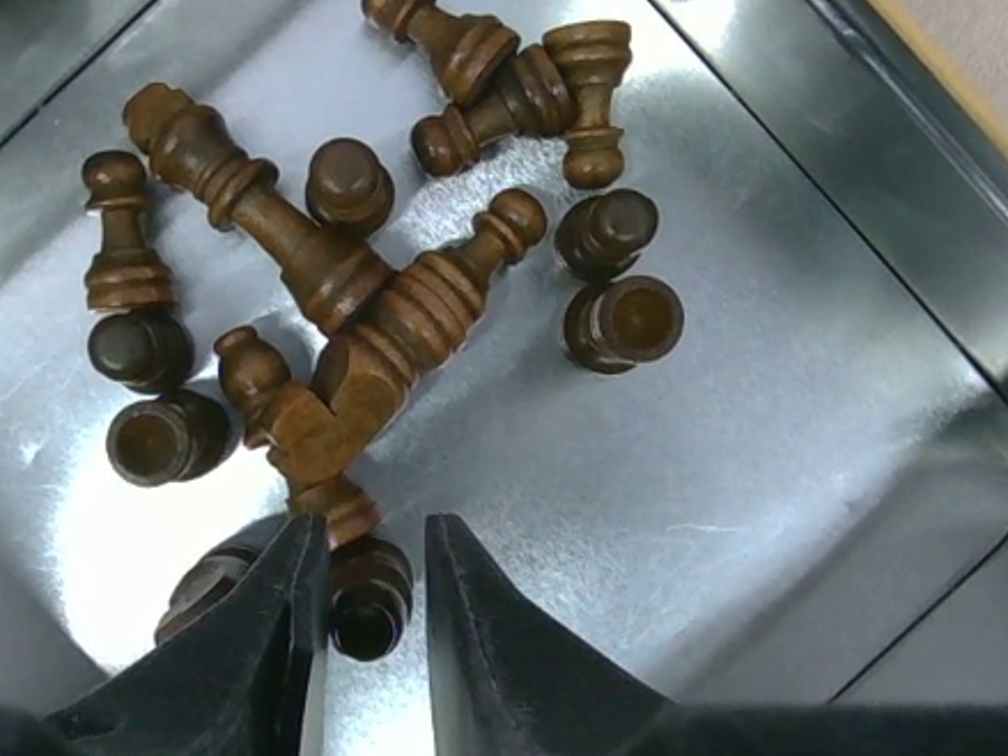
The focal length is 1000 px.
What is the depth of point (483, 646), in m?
0.09
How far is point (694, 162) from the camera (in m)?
0.18
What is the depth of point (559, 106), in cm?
17.0
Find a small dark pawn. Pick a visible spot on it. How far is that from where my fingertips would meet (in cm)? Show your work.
Where the fingertips would meet: pixel (375, 534), depth ~ 15.0 cm
Small dark pawn: pixel (607, 230), depth ~ 16.0 cm
Forward = object depth - fingertip depth = 16.0 - 15.0 = 1.0 cm
Right of the fingertips ~ 3.7 cm
Down from the fingertips ~ -4.7 cm
Distance = sqrt(forward**2 + right**2 + down**2) = sqrt(1.0**2 + 3.7**2 + (-4.7)**2) = 6.1 cm
